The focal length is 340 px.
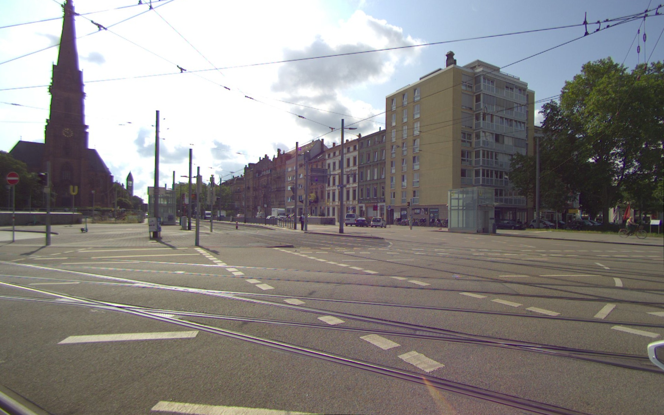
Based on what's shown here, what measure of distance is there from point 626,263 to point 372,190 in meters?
55.7

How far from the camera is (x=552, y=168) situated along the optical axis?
49973 millimetres

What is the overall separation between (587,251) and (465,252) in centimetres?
615

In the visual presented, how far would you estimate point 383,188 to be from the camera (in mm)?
64904

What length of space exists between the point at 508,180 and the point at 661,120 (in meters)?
19.6

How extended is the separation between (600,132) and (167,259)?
4727 centimetres

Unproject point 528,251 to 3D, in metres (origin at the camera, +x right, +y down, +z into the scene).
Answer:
(8.62, 1.79, 15.15)

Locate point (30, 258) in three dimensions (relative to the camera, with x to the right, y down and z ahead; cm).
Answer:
(-936, 145, 1049)

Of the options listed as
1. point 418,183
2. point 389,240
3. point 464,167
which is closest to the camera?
point 389,240

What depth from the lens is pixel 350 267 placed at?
998 cm

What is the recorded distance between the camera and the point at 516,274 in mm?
8924

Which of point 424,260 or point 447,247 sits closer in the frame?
point 424,260

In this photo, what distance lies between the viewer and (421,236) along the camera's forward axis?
25.6 m

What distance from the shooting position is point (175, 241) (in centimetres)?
1790

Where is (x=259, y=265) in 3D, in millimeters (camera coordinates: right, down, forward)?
(-2129, 1509, 9701)

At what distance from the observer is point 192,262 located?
1030cm

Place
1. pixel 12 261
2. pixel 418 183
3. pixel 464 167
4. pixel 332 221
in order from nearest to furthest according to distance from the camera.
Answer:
pixel 12 261 < pixel 464 167 < pixel 418 183 < pixel 332 221

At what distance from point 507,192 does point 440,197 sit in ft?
38.3

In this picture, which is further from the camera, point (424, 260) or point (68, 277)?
point (424, 260)

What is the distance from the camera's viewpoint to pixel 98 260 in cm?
1052

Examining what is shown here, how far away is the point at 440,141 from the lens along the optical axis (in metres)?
52.1

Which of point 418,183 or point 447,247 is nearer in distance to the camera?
point 447,247

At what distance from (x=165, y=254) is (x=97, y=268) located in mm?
3258
